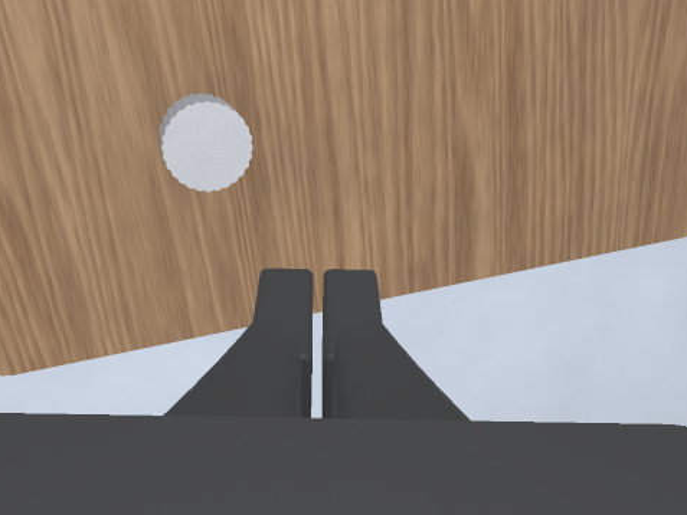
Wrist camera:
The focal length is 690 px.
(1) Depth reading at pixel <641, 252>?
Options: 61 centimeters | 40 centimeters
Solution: 40 centimeters
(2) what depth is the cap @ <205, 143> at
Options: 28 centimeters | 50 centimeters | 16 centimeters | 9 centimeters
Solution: 28 centimeters
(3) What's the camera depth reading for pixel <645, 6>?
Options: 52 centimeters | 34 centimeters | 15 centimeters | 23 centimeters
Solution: 34 centimeters
